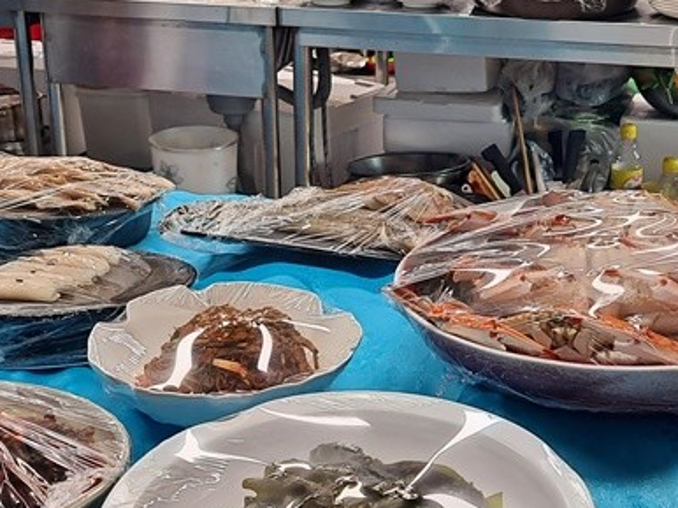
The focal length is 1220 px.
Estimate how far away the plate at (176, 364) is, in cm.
100.0
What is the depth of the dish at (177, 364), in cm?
100.0
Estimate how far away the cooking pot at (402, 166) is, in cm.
251.5
